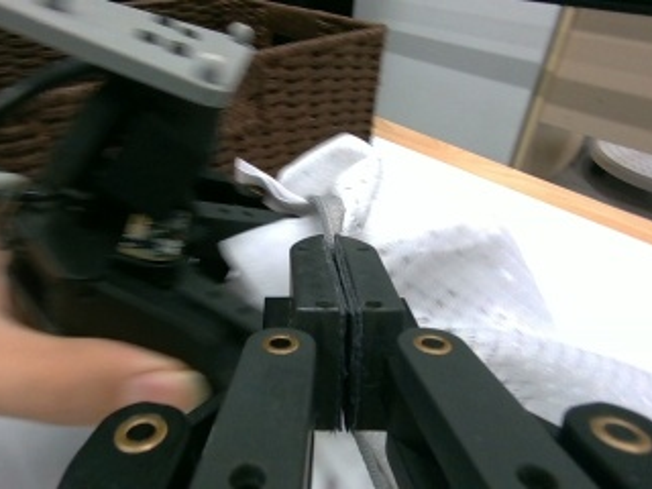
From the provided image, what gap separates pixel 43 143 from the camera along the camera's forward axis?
0.771ft

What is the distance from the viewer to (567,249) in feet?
1.114

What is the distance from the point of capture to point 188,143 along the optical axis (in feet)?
0.359

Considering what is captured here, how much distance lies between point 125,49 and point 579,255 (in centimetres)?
33.6

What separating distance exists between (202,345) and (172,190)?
0.044 metres

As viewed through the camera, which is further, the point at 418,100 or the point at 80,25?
the point at 418,100

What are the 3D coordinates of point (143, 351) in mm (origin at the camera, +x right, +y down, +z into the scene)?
(-51, 30, 119)

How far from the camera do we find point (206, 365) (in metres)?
0.124

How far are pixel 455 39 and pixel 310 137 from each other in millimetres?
1247

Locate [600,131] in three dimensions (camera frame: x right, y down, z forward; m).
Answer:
(0.760, -0.315, 1.292)

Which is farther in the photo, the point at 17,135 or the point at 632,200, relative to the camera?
the point at 632,200

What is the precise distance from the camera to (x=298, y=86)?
350mm

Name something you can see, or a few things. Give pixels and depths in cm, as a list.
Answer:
- grey zipper strip [329, 216]: 14.0 cm

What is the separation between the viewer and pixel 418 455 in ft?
0.214

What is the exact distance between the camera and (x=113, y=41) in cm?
9.0

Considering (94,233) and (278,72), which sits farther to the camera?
(278,72)

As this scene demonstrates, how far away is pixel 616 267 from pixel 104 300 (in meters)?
0.336

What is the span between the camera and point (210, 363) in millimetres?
124
